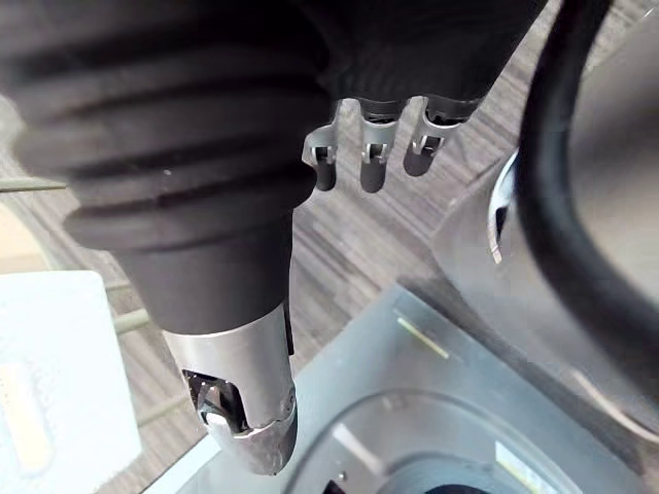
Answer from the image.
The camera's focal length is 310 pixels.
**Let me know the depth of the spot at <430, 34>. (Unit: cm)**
6.8 cm.

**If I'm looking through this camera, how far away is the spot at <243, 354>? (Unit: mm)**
67 mm.

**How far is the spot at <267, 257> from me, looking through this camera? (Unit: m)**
0.061 m.

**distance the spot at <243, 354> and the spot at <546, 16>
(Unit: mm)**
628 mm.

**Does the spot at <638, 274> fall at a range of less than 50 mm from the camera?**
No.

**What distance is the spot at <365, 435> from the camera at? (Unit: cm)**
29.2 cm.

